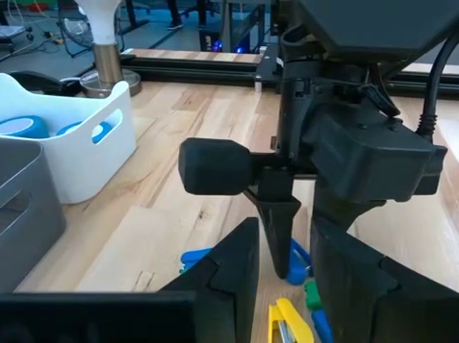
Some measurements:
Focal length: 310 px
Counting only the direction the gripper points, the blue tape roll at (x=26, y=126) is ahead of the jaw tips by 279 millimeters.
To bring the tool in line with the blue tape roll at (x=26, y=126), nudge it left.
